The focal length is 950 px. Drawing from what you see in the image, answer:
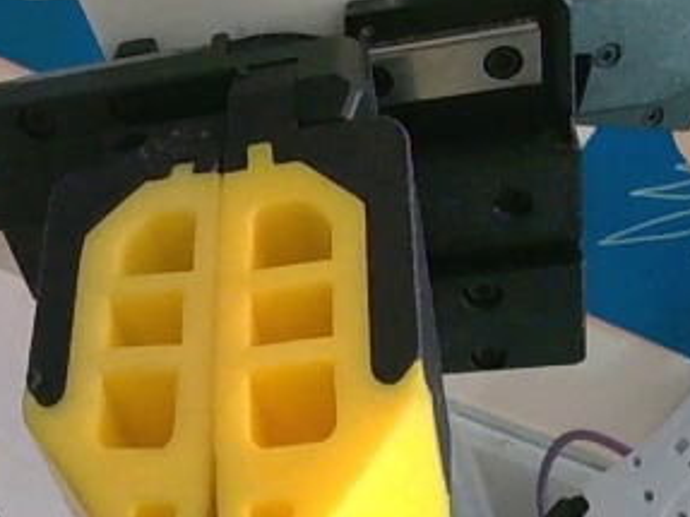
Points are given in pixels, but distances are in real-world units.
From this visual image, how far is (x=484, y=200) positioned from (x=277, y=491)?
73 mm

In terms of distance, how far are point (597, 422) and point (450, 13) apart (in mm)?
783

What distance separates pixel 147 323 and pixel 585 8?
142 mm

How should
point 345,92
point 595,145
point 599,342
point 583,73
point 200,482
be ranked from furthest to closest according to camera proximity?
point 599,342 > point 595,145 > point 583,73 > point 345,92 > point 200,482

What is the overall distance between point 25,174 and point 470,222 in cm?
7.5

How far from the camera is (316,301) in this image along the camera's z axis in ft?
0.39

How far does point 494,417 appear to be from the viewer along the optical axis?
85.4cm

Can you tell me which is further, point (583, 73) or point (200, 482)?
point (583, 73)

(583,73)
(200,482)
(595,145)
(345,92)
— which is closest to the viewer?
(200,482)

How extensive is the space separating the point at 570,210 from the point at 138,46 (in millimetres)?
77

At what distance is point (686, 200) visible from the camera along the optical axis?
2.546ft

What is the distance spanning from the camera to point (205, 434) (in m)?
0.11

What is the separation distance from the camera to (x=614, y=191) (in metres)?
0.76

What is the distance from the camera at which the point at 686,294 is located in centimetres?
82.3

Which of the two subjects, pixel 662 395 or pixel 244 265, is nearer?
pixel 244 265

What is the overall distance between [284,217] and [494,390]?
2.461ft

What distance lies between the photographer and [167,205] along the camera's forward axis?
0.419 ft

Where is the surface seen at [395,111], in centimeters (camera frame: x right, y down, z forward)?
(0.8, -2.4, 15.6)

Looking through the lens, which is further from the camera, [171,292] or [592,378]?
[592,378]

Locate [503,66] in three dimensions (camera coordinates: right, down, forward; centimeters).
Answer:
(2.4, -3.0, 15.2)

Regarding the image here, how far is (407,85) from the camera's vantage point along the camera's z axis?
153 mm

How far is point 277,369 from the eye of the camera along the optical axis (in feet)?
0.37

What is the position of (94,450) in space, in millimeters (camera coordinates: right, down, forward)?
(-30, 23, 110)
